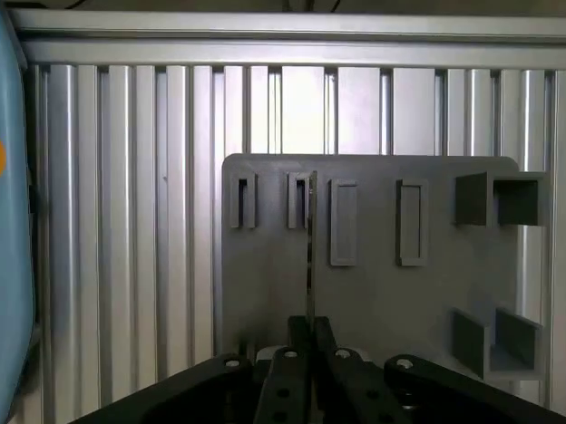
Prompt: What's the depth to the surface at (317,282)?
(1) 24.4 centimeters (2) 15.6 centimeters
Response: (1)

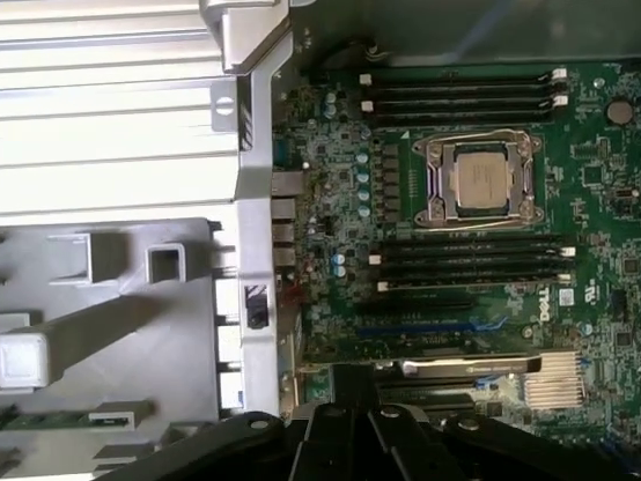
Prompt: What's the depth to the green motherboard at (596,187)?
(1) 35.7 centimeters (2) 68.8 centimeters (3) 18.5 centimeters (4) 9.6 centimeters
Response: (1)

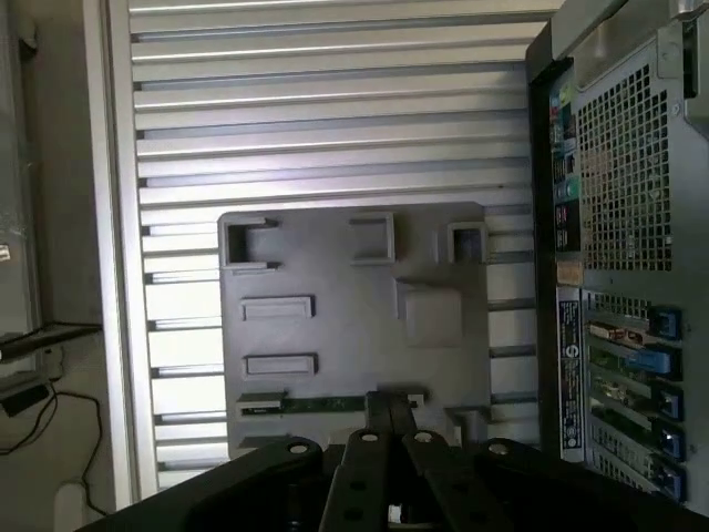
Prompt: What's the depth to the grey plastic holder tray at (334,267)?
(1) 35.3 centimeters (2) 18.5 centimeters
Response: (1)

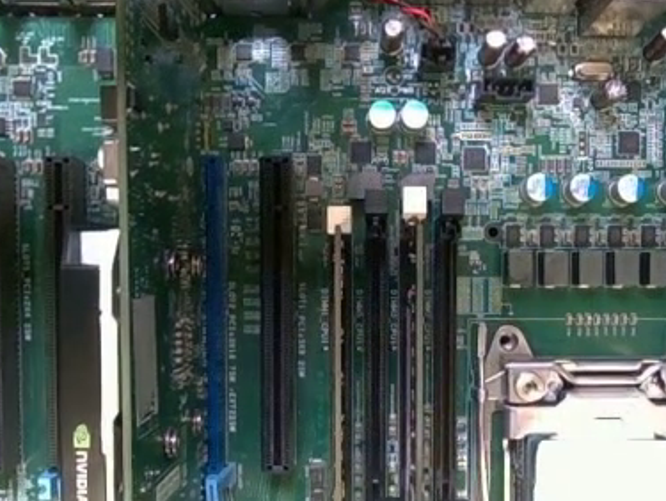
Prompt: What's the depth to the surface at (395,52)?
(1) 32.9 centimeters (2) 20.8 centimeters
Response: (2)

